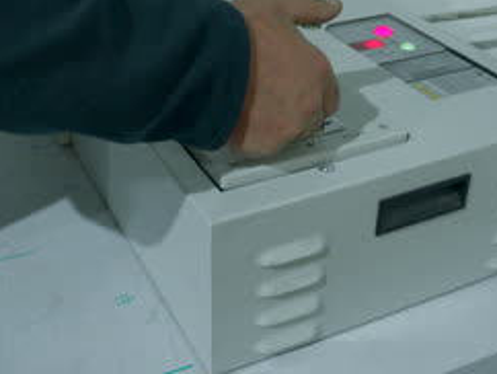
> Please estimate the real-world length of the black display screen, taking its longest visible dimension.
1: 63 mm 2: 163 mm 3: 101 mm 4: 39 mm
1
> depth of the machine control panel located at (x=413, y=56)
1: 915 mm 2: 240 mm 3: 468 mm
1
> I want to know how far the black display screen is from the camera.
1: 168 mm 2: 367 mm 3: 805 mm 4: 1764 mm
3
